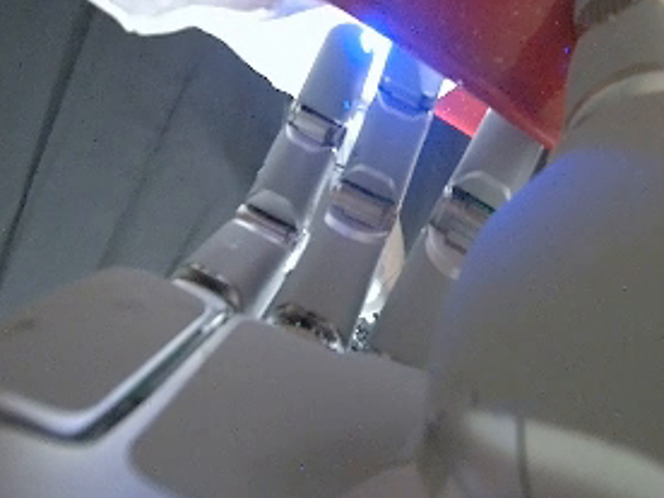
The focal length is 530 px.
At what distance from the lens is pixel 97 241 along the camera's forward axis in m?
0.730

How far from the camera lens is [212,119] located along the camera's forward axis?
2.308 feet

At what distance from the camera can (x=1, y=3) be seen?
1.837 ft

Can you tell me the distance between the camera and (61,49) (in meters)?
0.599

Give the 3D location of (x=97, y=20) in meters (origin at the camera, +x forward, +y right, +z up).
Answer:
(0.596, -0.231, 0.217)

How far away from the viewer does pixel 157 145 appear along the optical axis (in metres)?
0.694

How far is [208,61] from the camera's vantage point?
66.4 cm

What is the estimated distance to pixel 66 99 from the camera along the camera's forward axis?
62.6cm

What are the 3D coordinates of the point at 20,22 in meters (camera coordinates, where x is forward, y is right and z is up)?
(0.573, -0.289, 0.201)

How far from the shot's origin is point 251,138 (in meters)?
0.741

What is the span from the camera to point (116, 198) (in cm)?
70.9
